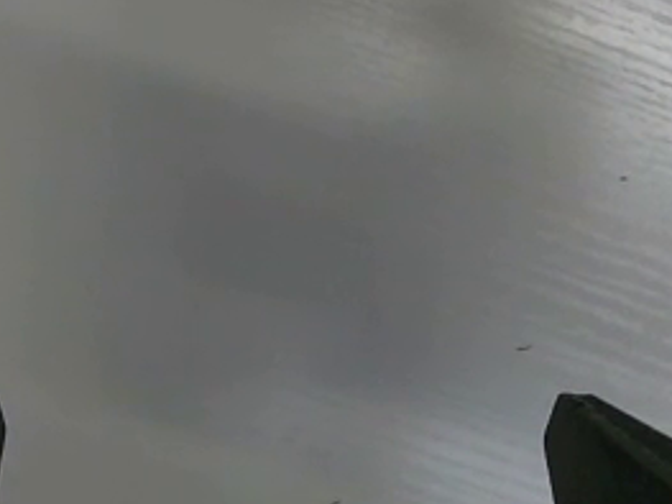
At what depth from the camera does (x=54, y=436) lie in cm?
27.9

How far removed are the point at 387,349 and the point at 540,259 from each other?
45mm

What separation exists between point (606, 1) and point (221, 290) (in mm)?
117

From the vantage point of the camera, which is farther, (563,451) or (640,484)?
(563,451)

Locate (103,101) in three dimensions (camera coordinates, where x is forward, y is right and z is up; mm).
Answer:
(254, -59, 38)

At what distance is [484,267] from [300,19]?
7.6 centimetres

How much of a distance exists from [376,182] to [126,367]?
8.5 cm

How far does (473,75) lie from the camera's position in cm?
24.2

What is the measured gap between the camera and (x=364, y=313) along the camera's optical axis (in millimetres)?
259

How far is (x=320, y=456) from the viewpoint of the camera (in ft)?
0.89

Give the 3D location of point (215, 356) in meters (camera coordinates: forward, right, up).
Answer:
(0.267, -0.032, -0.028)

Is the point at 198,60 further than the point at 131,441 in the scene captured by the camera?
No

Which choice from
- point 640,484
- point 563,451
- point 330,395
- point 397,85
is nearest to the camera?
point 640,484

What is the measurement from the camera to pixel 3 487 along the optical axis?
285 millimetres

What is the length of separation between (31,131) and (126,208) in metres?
0.03

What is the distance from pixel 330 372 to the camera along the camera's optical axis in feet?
0.87

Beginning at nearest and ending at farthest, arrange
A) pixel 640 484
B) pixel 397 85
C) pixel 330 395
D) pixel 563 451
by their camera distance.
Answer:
1. pixel 640 484
2. pixel 563 451
3. pixel 397 85
4. pixel 330 395

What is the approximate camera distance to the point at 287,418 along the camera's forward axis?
269 millimetres

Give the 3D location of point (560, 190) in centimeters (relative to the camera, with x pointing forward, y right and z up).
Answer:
(24.5, 5.4, 1.5)

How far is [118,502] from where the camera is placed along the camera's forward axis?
0.28 metres

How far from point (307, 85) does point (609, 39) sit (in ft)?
0.23

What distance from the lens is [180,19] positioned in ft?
0.81

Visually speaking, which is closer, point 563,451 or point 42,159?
point 563,451
